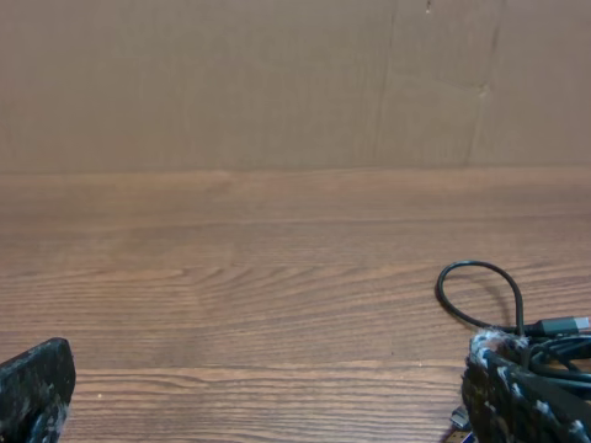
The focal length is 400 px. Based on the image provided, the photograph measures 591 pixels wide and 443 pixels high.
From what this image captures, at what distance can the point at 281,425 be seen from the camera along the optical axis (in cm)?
25.7

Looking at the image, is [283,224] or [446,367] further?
[283,224]

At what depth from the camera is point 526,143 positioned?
0.629 metres

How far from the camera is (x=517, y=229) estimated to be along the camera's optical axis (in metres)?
0.471

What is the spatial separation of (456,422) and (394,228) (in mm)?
242

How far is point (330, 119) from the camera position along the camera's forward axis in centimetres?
58.9

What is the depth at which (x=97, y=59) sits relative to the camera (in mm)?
525

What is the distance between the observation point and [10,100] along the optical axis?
1.781 feet

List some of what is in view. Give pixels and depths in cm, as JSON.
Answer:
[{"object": "silver-tipped plug", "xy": [569, 325], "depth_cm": 29.5}, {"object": "brown cardboard wall", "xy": [188, 86], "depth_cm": 55.1}, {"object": "wooden table", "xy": [188, 247], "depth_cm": 43.0}]

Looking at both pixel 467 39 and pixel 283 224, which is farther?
pixel 467 39

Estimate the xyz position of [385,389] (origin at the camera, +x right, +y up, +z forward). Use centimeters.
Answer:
(6.3, -11.8, 28.2)

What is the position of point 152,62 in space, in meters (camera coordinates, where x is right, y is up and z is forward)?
(-0.195, 0.217, 0.532)

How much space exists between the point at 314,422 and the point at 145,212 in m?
0.343

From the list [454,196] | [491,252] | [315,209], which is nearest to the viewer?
[491,252]

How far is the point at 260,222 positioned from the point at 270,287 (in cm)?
12.2

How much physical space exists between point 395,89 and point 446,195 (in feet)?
0.544

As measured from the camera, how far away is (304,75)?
0.557 meters

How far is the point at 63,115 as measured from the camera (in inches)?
21.97
